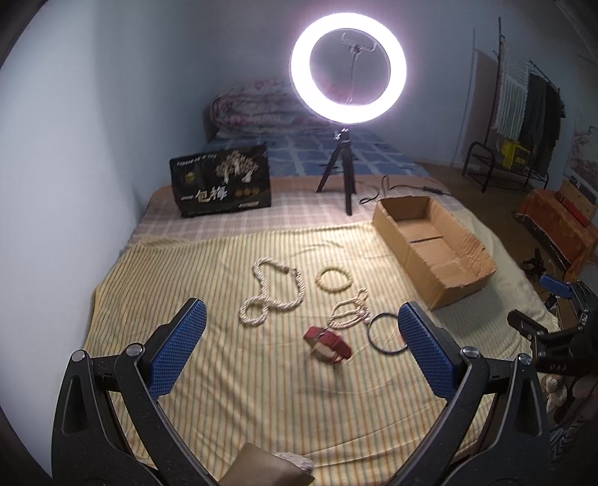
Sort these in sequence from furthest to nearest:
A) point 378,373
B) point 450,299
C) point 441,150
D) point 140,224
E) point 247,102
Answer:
point 441,150
point 247,102
point 140,224
point 450,299
point 378,373

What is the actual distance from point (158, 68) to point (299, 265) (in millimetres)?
752

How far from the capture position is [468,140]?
68.25 inches

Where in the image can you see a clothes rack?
(523, 111)

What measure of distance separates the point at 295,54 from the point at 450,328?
1.847 feet

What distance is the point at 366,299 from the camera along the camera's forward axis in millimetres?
351

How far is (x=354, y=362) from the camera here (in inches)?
10.64

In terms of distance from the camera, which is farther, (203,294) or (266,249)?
(266,249)

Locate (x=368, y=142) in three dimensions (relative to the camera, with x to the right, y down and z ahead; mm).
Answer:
(376, -514, 1155)

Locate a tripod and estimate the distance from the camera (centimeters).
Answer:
(347, 159), 51.6 centimeters

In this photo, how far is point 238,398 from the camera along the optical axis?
0.226 m

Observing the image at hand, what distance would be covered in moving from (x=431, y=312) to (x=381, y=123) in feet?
5.816

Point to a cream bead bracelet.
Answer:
(334,280)

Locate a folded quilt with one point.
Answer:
[254, 108]

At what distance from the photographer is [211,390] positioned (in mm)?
229

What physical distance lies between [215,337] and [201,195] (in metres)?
0.334

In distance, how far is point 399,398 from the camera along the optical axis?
22.2cm

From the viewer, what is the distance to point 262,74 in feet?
4.107

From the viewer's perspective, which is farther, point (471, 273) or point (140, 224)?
point (140, 224)

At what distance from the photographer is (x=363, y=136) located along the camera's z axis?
1255mm

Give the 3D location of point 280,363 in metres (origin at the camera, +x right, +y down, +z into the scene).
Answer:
(-0.026, 0.168, 0.270)

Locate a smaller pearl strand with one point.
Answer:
(349, 312)

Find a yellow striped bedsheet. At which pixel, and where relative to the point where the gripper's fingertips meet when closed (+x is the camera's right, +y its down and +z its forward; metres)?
[261, 392], offset (-0.048, 0.160, 0.106)
